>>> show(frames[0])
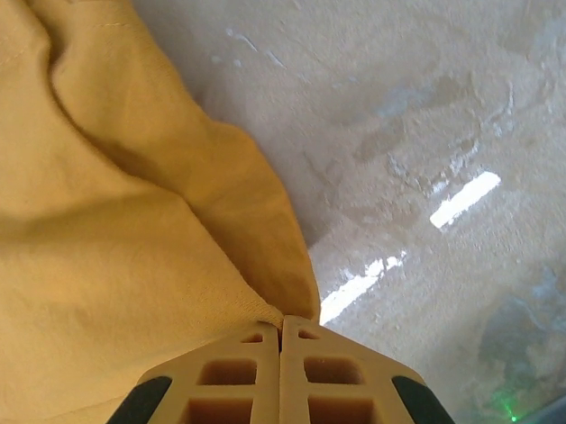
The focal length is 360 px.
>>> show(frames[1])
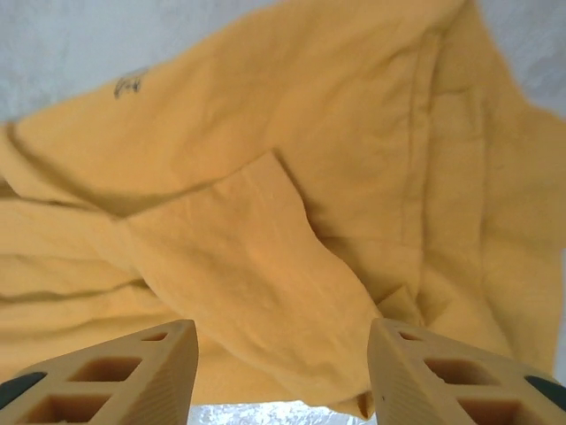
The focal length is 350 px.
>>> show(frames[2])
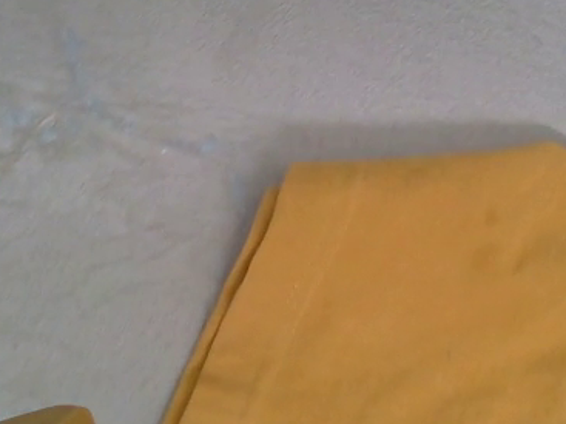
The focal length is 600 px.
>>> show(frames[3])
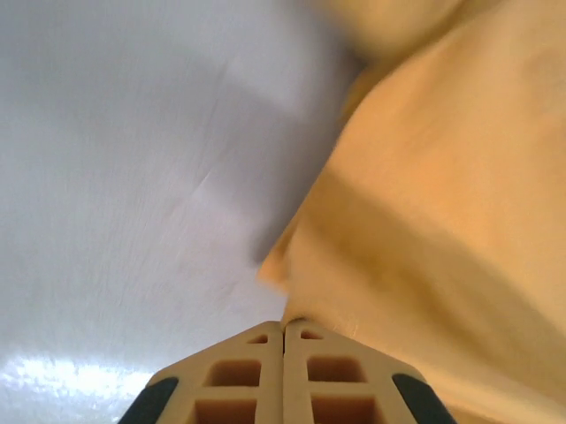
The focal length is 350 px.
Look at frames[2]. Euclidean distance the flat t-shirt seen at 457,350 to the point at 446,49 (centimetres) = 9.8
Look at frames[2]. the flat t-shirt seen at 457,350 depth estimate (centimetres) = 19.4
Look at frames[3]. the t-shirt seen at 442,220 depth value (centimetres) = 20.6
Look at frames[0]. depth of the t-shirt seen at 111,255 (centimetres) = 11.9
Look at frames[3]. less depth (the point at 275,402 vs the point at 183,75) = point at 275,402
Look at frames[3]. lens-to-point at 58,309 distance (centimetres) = 15.0
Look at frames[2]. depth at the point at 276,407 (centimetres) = 19.0
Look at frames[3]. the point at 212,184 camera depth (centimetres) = 17.3
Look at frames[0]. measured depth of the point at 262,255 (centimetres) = 12.1
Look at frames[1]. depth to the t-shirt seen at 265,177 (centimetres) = 22.4
